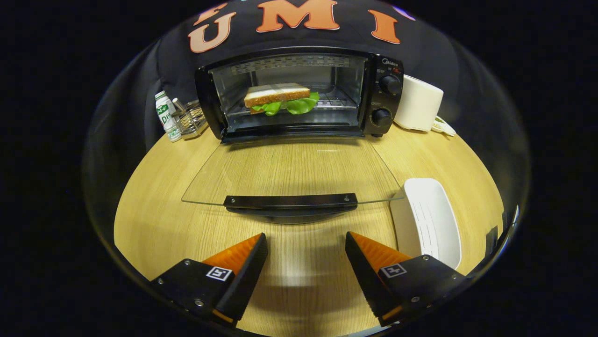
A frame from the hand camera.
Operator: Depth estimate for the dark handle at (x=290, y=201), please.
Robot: 13.2 centimetres
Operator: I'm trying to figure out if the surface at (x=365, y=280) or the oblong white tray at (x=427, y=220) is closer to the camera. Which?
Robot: the surface at (x=365, y=280)
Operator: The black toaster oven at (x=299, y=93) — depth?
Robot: 18.7 centimetres
